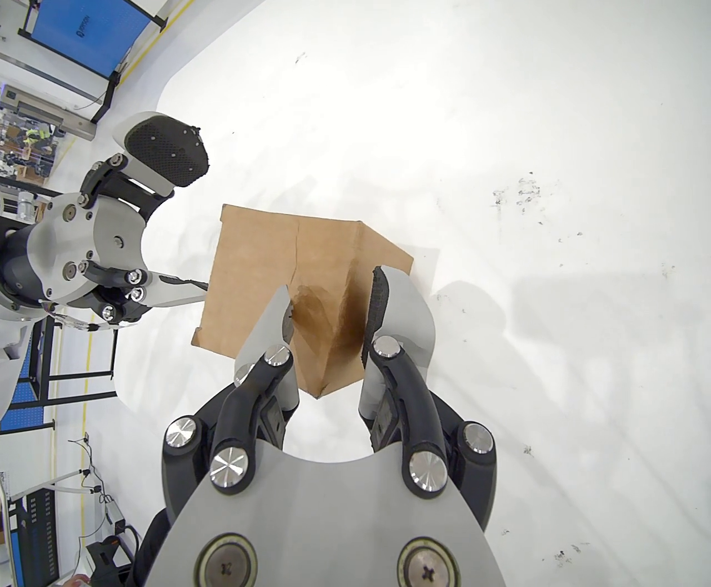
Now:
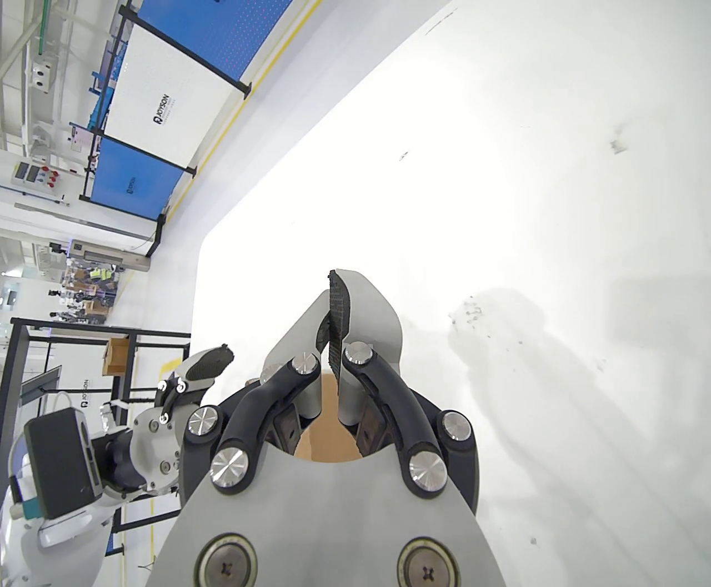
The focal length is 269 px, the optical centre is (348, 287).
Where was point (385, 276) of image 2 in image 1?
[417, 136]
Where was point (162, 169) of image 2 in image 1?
[123, 12]
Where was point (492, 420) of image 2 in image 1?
[523, 317]
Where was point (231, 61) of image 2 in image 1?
out of view
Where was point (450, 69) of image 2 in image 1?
out of view
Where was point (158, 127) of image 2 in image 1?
out of view
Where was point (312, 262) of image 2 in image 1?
[315, 113]
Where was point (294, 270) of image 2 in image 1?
[286, 123]
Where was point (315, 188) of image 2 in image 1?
[336, 17]
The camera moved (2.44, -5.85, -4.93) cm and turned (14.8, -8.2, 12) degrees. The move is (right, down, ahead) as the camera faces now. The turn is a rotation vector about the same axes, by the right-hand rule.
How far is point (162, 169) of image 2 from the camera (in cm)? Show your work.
Match in image 1: (123, 12)
Lens distortion: too large to triangulate
Depth by eye ≈ 282.8 cm
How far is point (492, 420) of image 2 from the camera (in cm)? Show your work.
Match in image 1: (523, 317)
Lens distortion: small
Corrected for the turn = (523, 317) rotated by (-14.8, 8.2, -12) degrees = (606, 349)
Disparity in x = 606 - 492 = 114 px
Pixels from centre = 606 - 348 = 258 px
Depth = (focal length * move right - pixels from centre * move ahead) / disparity = (269 * 2.44 - 258 * (-4.93)) / 114 = (656.36 - (-1271.94)) / 114 = 1928.3 / 114 = 16.9 cm
